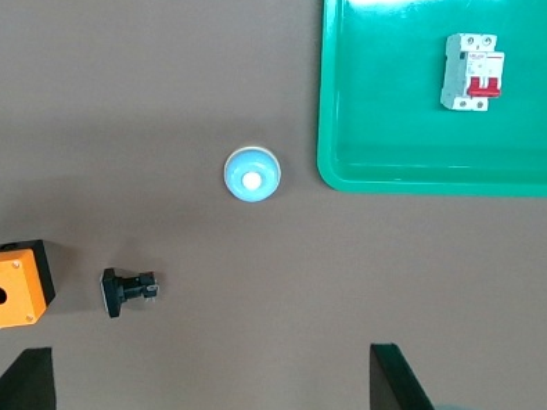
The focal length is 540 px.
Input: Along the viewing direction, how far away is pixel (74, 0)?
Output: 21.9 inches
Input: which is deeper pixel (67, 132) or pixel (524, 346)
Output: pixel (524, 346)
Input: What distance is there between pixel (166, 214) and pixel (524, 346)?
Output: 18.4 inches
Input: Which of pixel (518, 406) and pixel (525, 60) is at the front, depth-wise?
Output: pixel (525, 60)
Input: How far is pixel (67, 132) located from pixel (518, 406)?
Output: 25.7 inches
